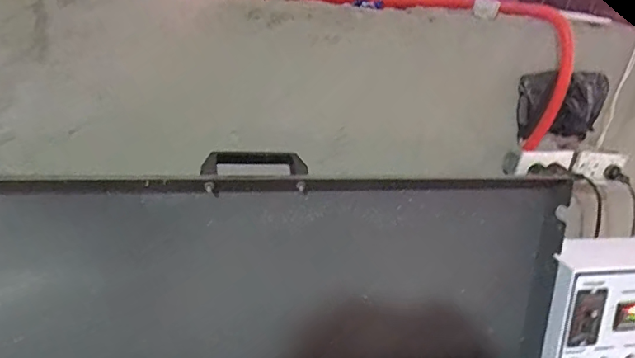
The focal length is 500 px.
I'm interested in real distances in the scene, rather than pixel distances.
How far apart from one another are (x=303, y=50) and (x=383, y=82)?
15.2cm

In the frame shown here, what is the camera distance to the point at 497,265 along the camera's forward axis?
2.491ft

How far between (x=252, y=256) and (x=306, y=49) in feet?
1.022

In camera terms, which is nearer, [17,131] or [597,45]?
[17,131]

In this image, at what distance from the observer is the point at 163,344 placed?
0.657 m

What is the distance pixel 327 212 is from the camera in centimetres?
66.6

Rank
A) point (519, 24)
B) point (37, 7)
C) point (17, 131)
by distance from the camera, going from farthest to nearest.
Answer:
point (519, 24), point (17, 131), point (37, 7)

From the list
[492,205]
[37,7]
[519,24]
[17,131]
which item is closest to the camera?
[37,7]

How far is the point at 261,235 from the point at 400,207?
200 mm

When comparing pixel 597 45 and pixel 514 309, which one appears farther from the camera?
pixel 597 45

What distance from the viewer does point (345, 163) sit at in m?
0.857

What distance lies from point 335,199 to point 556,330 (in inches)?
16.33

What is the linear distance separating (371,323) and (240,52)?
435 millimetres

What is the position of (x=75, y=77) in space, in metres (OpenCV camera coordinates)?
(-0.318, -0.133, 0.657)

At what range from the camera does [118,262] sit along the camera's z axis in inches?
24.15

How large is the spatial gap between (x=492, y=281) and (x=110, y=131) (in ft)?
1.972

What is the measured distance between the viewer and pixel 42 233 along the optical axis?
0.569 m

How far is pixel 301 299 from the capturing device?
2.280ft

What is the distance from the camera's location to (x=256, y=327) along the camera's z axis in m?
0.686

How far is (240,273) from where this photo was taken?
65.9 cm

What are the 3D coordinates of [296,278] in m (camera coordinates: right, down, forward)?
(-0.029, 0.136, 0.684)

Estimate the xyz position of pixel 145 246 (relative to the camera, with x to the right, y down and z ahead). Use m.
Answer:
(-0.212, 0.083, 0.615)

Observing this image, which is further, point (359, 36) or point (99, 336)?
point (359, 36)
